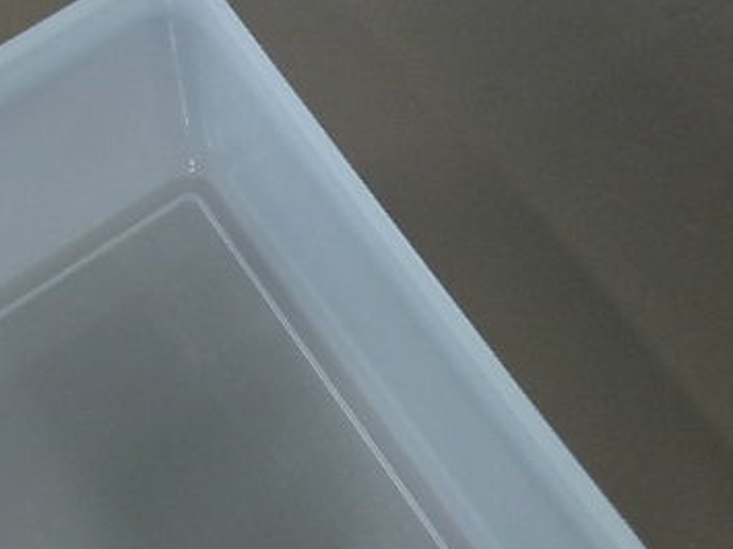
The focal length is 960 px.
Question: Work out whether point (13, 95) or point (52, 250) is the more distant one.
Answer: Point (52, 250)

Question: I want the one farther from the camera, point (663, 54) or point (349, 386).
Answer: Point (663, 54)

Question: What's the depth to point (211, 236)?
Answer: 11.9 inches

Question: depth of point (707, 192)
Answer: 12.8 inches

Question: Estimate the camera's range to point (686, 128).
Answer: 13.0 inches

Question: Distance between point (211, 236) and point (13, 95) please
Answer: 3.8 inches

